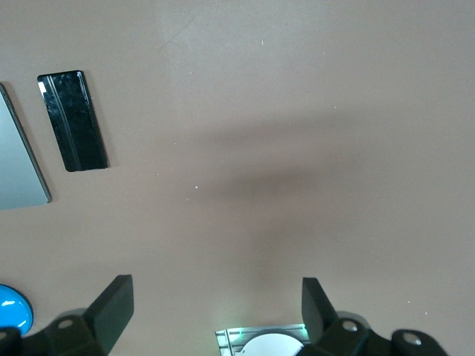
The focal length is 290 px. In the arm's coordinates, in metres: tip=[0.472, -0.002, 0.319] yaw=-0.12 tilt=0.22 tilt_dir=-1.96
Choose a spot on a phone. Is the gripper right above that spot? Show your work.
Phone: pixel (63, 89)
Spot straight below the gripper: (242, 151)
Gap right in the picture ~ -0.276 m
Gap up in the picture ~ 0.101 m
Picture right, in the arm's axes = (cos(yaw), sin(yaw)) = (cos(-0.12), sin(-0.12)) = (0.993, -0.120)
Picture up, in the arm's axes = (-sin(yaw), cos(yaw)) = (0.120, 0.993)
Move = gap right * picture right + gap up * picture up = -0.276 * (0.993, -0.120) + 0.101 * (0.120, 0.993) = (-0.262, 0.133) m
Target = tip + move = (0.472, -0.002) + (-0.262, 0.133) = (0.210, 0.131) m
Length of the move = sqrt((-0.262)**2 + 0.133**2) = 0.294 m
Lined up (within 0.02 m)? 0.294 >= 0.02, so no
